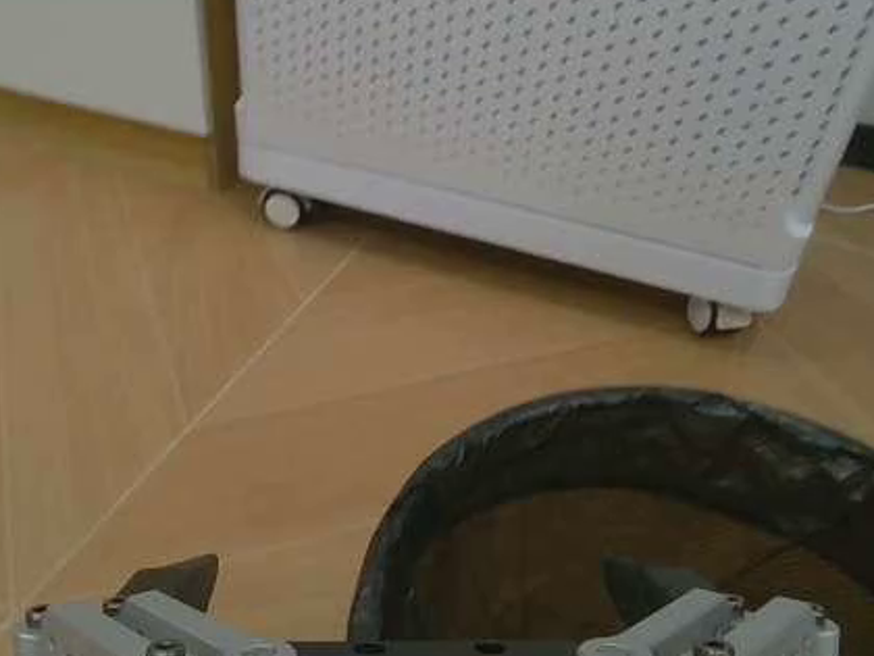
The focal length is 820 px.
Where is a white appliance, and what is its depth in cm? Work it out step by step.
Position in the image: (604, 69)
Endpoints: (242, 98), (860, 98)
Apparent size = 860 - 242 = 618 px
True size ≈ 54.9 cm
Depth = focal length · true size / apparent size = 820 · 54.9 / 618 = 72.8 cm
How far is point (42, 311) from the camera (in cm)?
78.9
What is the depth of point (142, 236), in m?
0.905
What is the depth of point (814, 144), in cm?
63.4
